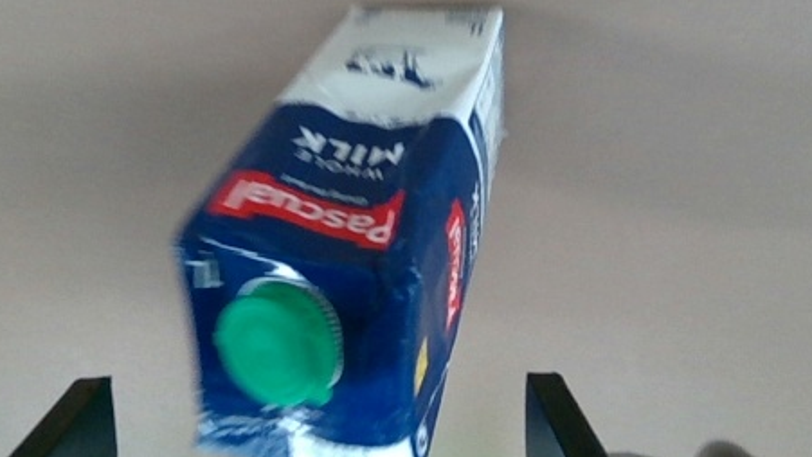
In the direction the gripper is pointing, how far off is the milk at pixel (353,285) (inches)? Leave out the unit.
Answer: 0.3
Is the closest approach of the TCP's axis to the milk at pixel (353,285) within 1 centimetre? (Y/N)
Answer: N
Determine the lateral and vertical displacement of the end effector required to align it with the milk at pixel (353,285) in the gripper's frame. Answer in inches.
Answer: right by 0.3, up by 0.9
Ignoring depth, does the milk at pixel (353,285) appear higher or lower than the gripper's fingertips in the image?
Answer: higher
